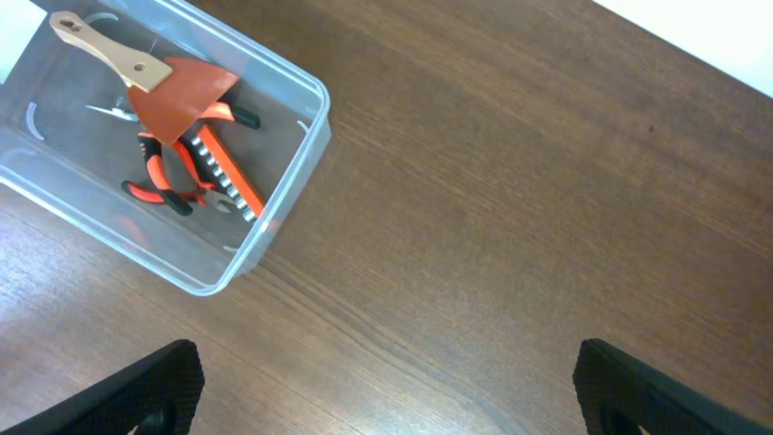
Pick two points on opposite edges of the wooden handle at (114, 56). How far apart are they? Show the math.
True size ≈ 12.2 cm
Endpoints: (49, 20), (160, 81)
Apparent size = √((160 − 49)² + (81 − 20)²) = 127 px
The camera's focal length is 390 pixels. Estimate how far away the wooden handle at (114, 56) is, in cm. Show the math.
Depth = focal length × true size / apparent size = 390 × 12.2 / 127 = 37.5 cm
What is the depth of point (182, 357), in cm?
8.8
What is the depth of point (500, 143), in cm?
39.5
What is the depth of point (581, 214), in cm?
39.1
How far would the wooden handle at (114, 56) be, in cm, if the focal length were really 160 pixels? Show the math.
Depth = focal length × true size / apparent size = 160 × 12.2 / 127 = 15.4 cm
